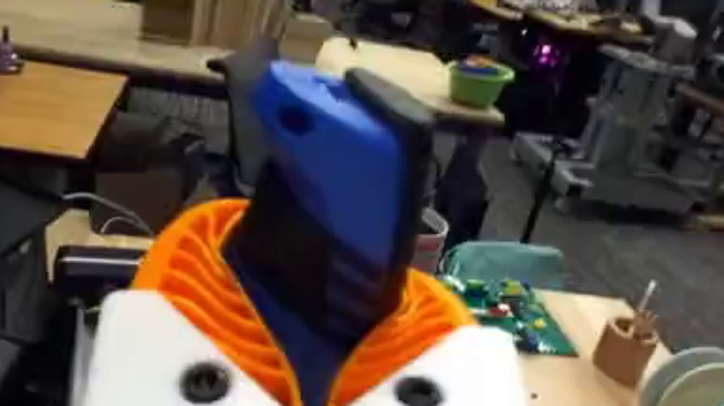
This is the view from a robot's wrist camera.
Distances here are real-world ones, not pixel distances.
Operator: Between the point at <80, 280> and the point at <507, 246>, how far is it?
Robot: 1.078 m
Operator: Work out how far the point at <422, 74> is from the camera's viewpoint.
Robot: 2.630 m
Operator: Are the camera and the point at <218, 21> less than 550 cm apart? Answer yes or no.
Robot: Yes
